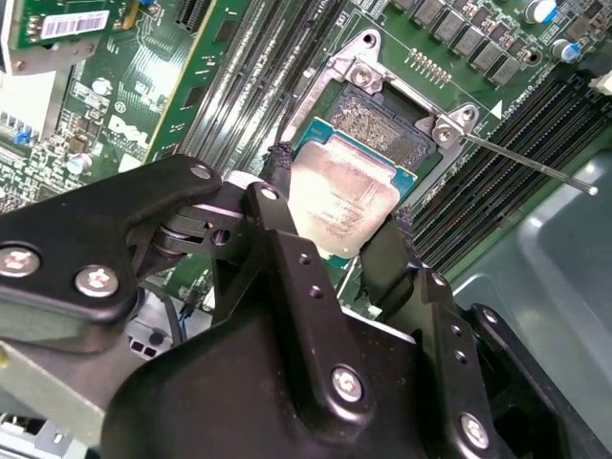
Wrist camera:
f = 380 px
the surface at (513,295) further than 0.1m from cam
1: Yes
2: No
1
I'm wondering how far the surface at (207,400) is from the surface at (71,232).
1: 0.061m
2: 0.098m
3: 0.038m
3
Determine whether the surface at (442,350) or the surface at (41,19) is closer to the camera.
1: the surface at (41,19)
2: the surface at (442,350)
2
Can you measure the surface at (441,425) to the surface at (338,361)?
0.022m
